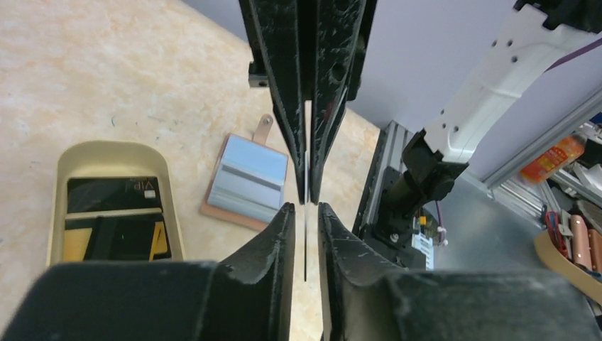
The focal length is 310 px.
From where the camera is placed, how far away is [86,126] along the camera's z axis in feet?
1.240

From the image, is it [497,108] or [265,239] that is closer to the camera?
[265,239]

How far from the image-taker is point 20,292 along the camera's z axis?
248 mm

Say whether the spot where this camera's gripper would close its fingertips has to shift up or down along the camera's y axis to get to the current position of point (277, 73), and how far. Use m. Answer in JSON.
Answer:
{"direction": "up", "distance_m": 0.068}

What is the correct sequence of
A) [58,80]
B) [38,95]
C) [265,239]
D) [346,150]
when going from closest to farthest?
[265,239] < [38,95] < [58,80] < [346,150]

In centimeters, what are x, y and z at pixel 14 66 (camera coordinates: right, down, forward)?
(-37.4, -13.4, 39.0)

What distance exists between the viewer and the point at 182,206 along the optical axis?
366 mm

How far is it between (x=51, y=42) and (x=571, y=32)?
25.71 inches

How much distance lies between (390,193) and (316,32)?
0.424m

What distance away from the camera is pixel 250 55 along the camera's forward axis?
0.693 m

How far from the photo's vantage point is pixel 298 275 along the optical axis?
1.235 feet

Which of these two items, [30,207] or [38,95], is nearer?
[30,207]

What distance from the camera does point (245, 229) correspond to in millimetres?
385

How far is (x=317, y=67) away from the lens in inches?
5.99

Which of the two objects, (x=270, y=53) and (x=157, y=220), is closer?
(x=270, y=53)

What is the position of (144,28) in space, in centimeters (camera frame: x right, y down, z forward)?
(-30.7, -26.9, 57.6)

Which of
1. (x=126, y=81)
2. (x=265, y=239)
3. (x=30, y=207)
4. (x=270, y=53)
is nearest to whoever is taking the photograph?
(x=265, y=239)

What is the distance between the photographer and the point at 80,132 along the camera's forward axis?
1.209 ft

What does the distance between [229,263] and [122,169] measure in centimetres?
34.4

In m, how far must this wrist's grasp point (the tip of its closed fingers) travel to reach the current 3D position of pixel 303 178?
0.034

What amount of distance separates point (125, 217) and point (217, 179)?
4.49 inches

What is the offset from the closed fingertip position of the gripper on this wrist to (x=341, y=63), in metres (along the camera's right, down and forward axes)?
(0.018, -0.073, 0.004)

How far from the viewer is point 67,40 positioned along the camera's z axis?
18.22 inches

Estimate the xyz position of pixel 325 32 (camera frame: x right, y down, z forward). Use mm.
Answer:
(9, -64, 143)

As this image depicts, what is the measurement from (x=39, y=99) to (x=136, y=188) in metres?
0.177

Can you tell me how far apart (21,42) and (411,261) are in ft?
2.106

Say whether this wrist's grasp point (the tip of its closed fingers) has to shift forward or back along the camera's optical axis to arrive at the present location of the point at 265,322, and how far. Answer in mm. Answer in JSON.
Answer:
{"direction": "back", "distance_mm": 93}
